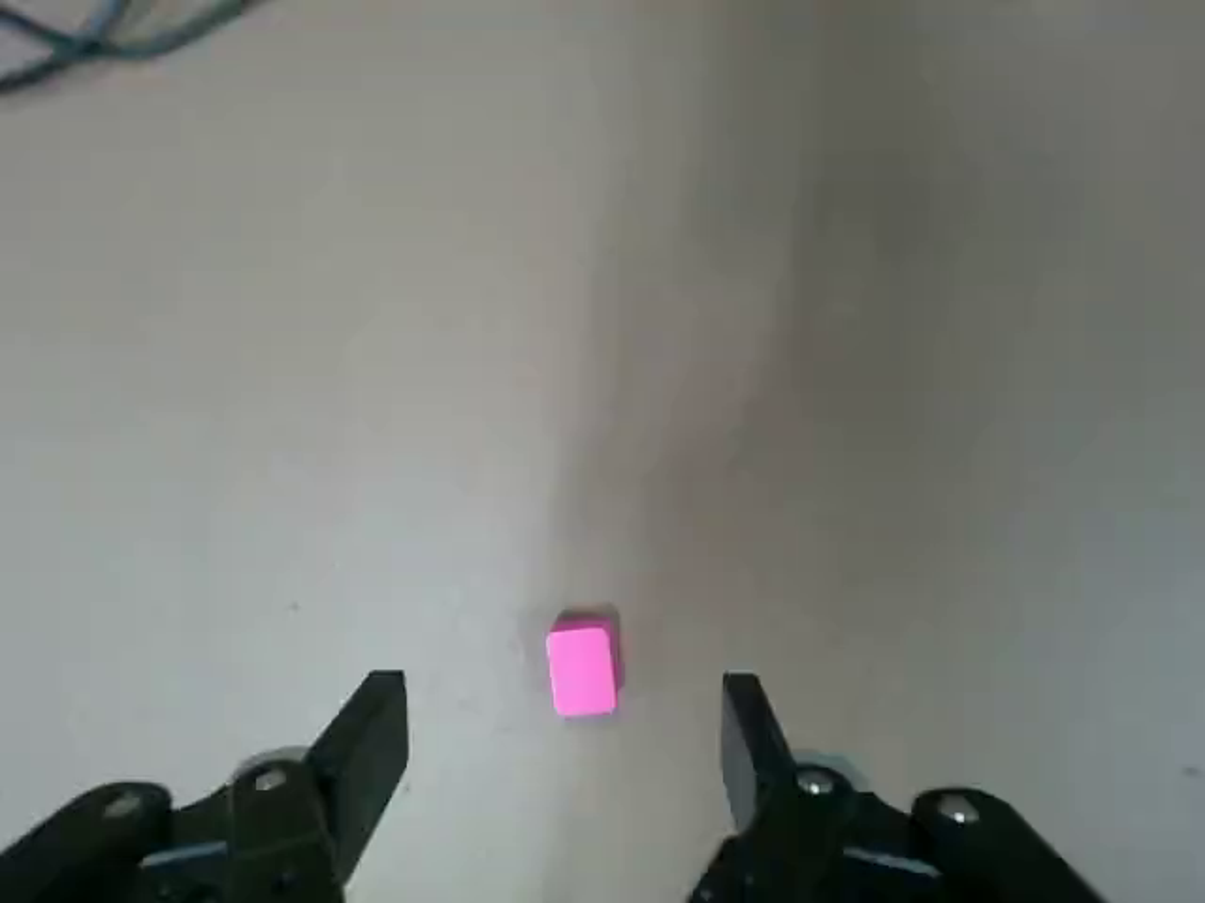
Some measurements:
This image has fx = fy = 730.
Prompt: How wide is the pink block at (x=584, y=676) where the fingers would close on it (cm)? Answer in JSON.
Response: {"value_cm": 2.4}

Prompt: From where this photo was taken, how far away is the pink block at (x=584, y=676) (cm)? Answer in JSON.
Response: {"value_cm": 27.0}

Prompt: Report the longest visible dimension of the pink block at (x=584, y=676). Give it in cm. Answer in JSON.
Response: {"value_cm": 3.5}

